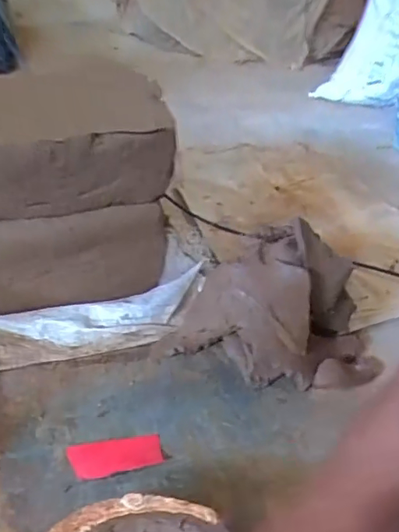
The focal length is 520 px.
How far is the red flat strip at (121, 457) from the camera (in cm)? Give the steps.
Edges: (70, 464), (162, 449)
Physical size ≈ 11.4 cm
Size in the image = √((162 − 70)² + (464 − 449)²) = 93 px
Distance from the camera = focal length × physical size / size in the image = 520 × 11.4 / 93 = 63.7 cm
